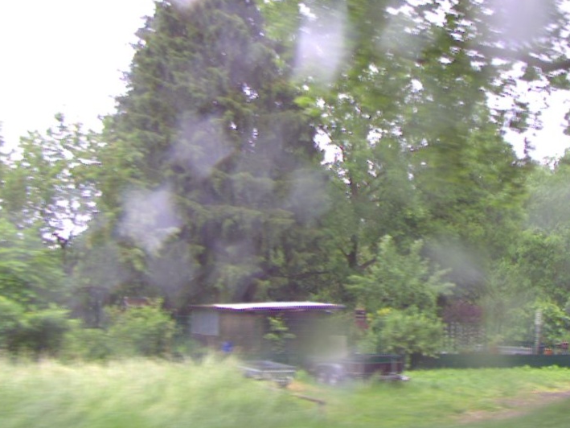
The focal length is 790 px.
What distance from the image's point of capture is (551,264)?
7291 centimetres

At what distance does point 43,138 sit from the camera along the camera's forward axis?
126ft

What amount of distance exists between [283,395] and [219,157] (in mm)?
22216

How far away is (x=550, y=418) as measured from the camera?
28.1 ft

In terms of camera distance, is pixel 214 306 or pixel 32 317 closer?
pixel 32 317

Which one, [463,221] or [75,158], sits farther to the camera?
[463,221]

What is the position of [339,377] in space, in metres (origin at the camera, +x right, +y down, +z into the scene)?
(1.63, 4.69, 23.28)

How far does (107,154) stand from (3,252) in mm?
7795

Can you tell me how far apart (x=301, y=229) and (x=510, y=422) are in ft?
101

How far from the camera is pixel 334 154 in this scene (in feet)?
131

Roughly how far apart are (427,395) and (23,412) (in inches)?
392

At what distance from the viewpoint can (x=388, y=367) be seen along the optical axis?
900 inches

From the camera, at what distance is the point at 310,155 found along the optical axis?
48.4 m

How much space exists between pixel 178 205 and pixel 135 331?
10.6 meters

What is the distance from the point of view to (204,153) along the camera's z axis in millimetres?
38033

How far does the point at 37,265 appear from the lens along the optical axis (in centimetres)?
2947

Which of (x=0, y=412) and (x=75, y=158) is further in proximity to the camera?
(x=75, y=158)

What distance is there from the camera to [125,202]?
35075 mm

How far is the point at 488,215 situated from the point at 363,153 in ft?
36.7

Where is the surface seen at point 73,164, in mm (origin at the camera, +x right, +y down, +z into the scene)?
(-8878, -1947, 34273)

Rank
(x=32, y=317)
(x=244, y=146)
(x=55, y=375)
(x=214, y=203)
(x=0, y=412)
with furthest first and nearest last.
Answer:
(x=244, y=146)
(x=214, y=203)
(x=32, y=317)
(x=55, y=375)
(x=0, y=412)

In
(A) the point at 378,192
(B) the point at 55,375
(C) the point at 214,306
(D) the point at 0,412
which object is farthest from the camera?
(A) the point at 378,192

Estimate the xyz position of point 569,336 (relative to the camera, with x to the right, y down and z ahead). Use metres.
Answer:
(14.44, 5.94, 39.22)
